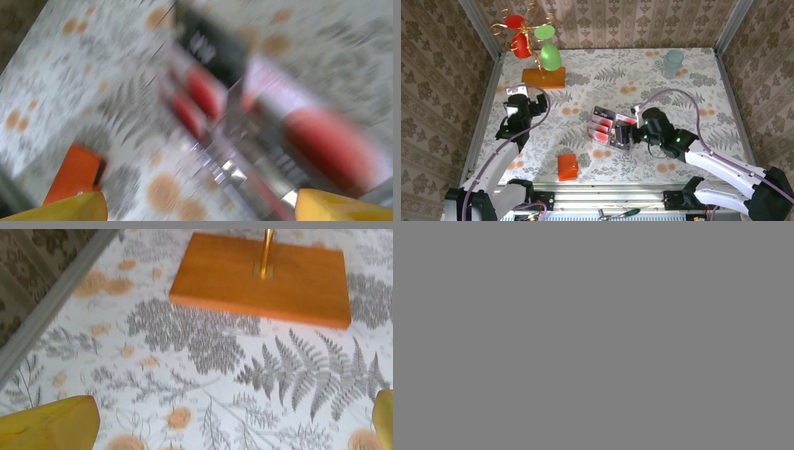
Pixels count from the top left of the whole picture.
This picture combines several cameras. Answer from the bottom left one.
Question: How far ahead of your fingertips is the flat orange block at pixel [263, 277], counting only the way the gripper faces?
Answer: Approx. 258 millimeters.

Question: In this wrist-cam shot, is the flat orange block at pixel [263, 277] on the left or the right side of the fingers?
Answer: For the flat orange block at pixel [263, 277], it's right.

